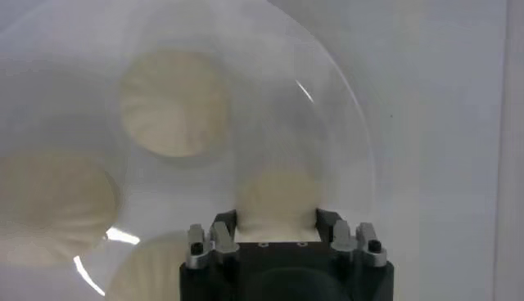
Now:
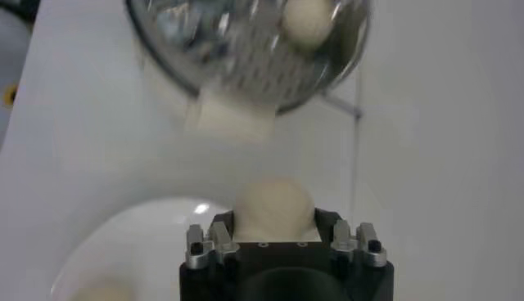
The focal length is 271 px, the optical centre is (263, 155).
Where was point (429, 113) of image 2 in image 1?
out of view
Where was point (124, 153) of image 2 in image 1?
out of view
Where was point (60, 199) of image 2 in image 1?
out of view
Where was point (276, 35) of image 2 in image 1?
out of view
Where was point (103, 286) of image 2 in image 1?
[55, 158]
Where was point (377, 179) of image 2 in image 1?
out of view
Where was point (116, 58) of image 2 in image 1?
out of view
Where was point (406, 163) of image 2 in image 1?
out of view
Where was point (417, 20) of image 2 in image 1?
out of view
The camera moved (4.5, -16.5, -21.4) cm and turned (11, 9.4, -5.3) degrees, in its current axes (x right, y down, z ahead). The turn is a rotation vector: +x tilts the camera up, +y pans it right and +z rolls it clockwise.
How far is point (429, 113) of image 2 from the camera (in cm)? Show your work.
In image 1: out of view, so can't triangulate
Estimated depth ≈ 70.4 cm
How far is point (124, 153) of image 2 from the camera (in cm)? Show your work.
In image 1: out of view, so can't triangulate
Estimated depth ≈ 41.6 cm
